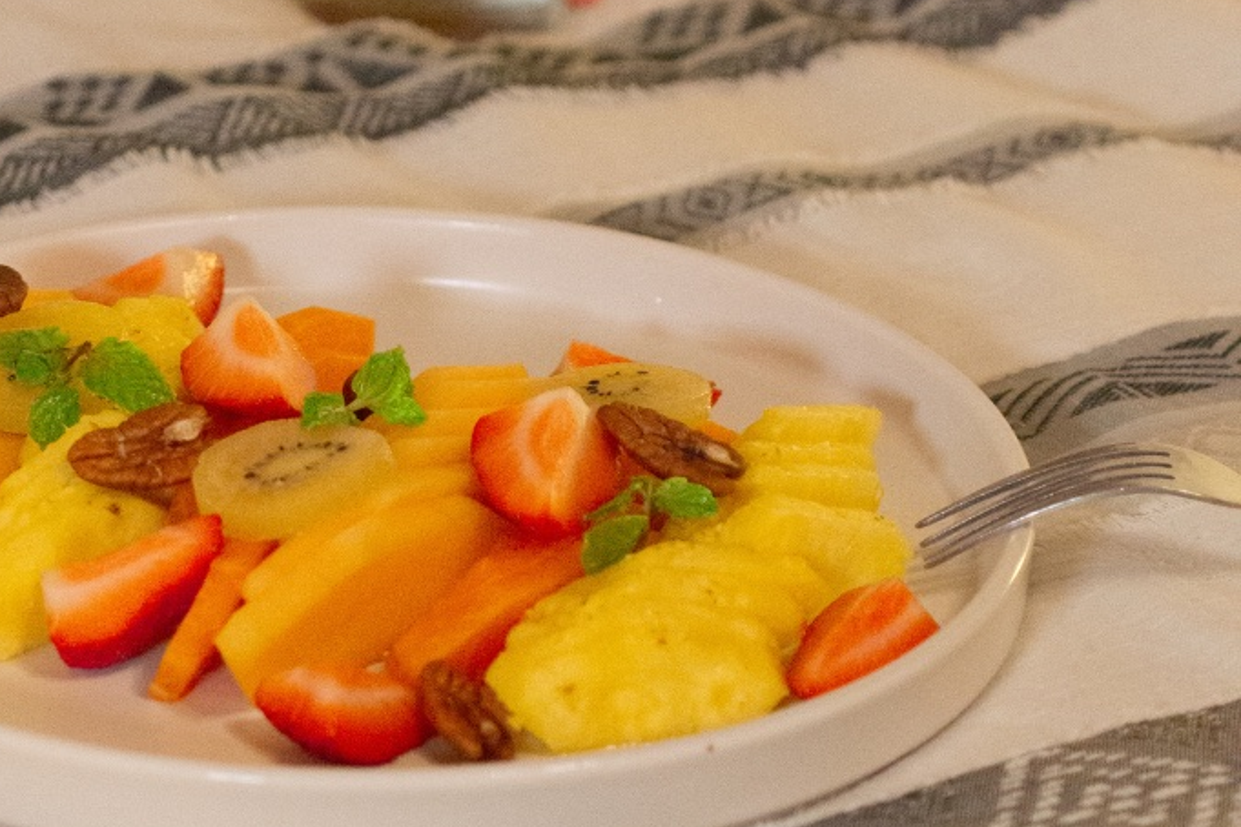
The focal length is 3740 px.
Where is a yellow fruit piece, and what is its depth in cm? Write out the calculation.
Pixel: (633, 669)
Edges: (491, 673), (779, 665)
Span in the image = √((779 − 491)² + (673 − 665)²) = 288 px
True span ≈ 4.7 cm
Distance from the camera = focal length × true span ÷ span in the image = 3740 × 4.7 ÷ 288 = 61.0 cm
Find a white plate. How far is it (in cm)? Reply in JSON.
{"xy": [228, 747], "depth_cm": 62.6}
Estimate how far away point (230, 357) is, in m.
0.675
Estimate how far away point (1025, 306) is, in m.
0.781
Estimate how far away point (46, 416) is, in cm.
66.5
